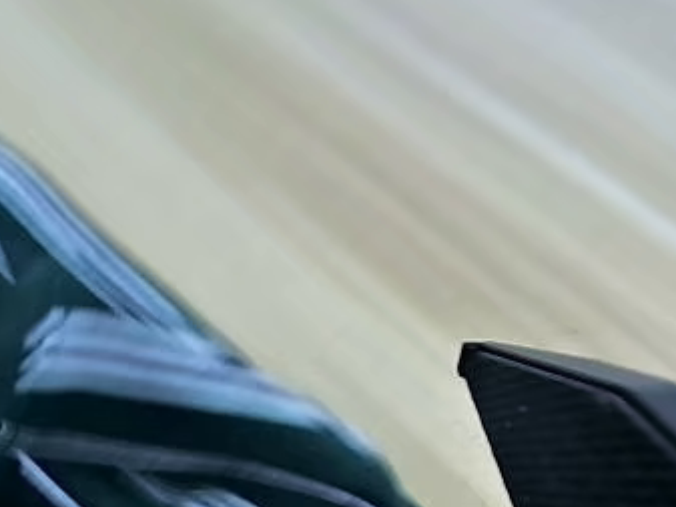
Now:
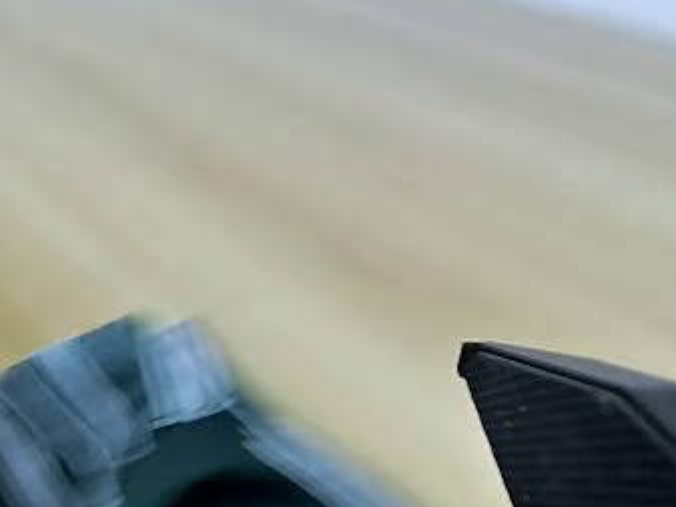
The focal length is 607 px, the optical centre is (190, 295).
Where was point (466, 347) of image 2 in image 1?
on the gripper
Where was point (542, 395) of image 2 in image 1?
on the gripper
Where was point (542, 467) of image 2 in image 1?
on the gripper
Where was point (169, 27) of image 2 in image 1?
out of view
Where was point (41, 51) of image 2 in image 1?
out of view
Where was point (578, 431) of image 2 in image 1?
on the gripper
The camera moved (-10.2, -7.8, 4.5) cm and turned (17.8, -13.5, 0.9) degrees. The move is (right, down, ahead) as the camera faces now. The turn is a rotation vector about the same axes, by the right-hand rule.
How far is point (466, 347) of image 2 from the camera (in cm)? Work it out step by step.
Same point in image 1: it moves with the camera, so can't triangulate
Depth by eye ≈ 9.8 cm
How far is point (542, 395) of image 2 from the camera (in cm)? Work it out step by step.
Same point in image 1: it moves with the camera, so can't triangulate
Depth by eye ≈ 7.7 cm
